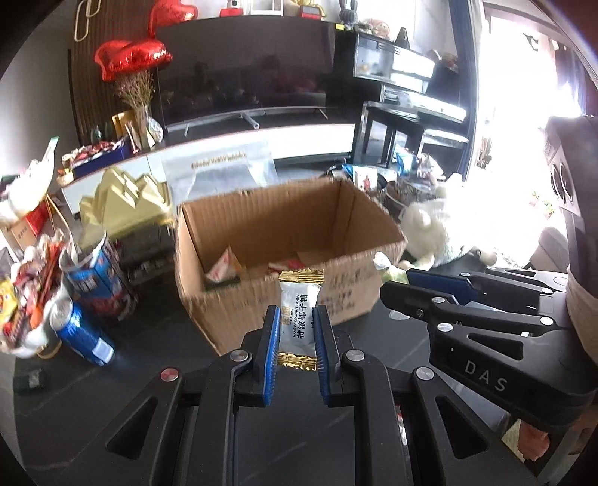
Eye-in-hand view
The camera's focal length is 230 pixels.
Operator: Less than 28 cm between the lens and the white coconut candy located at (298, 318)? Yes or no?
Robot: Yes.
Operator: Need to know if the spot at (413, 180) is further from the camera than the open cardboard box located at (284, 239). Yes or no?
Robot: Yes.
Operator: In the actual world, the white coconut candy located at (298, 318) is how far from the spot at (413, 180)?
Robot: Approximately 537 mm.
